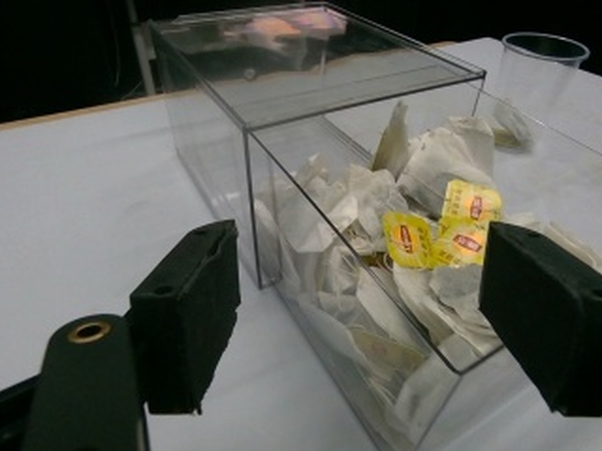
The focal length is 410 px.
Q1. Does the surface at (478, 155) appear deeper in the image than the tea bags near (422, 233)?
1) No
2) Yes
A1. 2)

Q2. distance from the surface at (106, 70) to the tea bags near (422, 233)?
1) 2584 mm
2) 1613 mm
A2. 2)

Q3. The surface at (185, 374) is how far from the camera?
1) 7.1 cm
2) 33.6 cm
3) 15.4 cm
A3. 1)

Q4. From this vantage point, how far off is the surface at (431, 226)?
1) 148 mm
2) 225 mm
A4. 2)

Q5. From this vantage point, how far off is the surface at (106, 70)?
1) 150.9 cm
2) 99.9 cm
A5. 1)

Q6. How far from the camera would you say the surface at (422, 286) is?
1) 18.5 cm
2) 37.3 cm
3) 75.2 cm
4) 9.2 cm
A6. 1)

